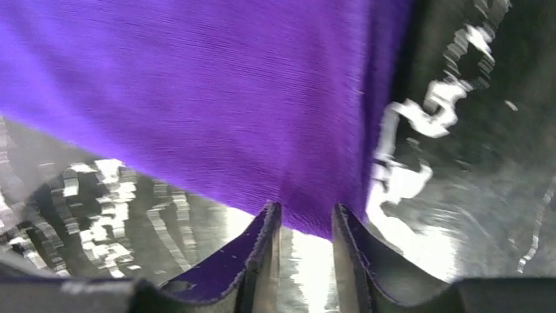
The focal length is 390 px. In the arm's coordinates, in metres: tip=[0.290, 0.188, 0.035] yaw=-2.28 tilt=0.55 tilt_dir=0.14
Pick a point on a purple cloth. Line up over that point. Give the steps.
Purple cloth: at (214, 53)
Where the gripper would land: (323, 190)
Offset right in the image ≈ -0.046 m
Offset up in the image ≈ 0.052 m
Image right, in the arm's axes = (cos(yaw), sin(yaw)) = (cos(-2.28), sin(-2.28)) = (-0.651, -0.759)
Image up, in the arm's axes = (-sin(yaw), cos(yaw)) = (0.759, -0.651)
Move = offset right × image right + offset up × image up = -0.046 × (-0.651, -0.759) + 0.052 × (0.759, -0.651) = (0.069, 0.001) m
Goal = tip + move = (0.290, 0.188) + (0.069, 0.001) = (0.359, 0.189) m
Distance to move = √(0.069² + 0.001²) = 0.069 m
Lined up already (within 0.02 m)? 0.069 ≥ 0.02, so no
